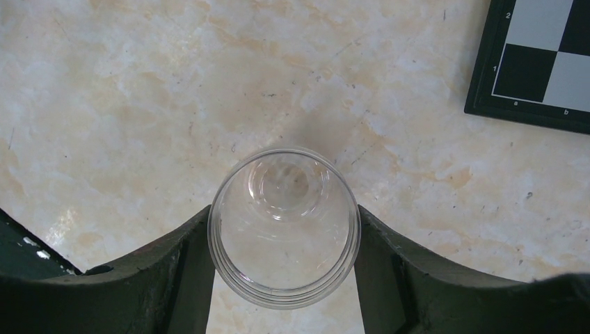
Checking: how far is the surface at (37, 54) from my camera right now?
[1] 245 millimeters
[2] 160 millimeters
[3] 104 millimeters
1
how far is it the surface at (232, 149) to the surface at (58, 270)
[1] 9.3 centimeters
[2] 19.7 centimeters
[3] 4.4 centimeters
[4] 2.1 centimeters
2
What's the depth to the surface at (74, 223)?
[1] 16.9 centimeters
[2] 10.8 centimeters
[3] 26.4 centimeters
3
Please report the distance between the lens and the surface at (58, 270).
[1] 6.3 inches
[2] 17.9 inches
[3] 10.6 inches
3
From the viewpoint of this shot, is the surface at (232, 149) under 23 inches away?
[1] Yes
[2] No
1
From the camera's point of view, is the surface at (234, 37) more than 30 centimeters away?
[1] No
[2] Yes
1
